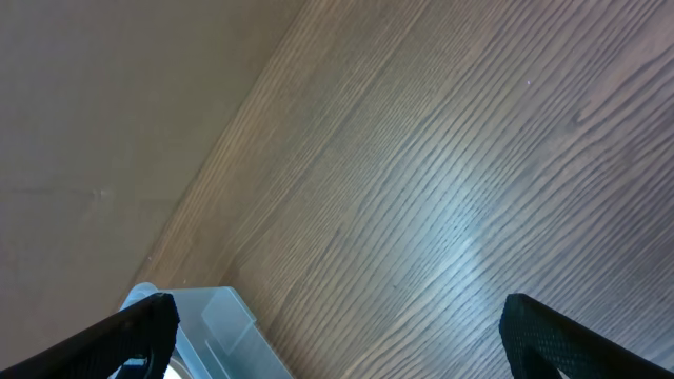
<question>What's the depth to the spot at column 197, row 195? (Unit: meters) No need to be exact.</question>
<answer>0.55 meters</answer>
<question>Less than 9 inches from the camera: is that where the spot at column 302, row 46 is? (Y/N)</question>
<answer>N</answer>
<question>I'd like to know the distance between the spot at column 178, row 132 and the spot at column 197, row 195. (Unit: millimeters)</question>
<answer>113 millimeters</answer>
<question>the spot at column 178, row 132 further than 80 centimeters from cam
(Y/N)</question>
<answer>N</answer>
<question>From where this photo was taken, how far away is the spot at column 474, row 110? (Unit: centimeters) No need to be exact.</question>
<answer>36 centimeters</answer>
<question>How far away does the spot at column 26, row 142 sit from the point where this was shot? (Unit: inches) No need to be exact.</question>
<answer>15 inches</answer>
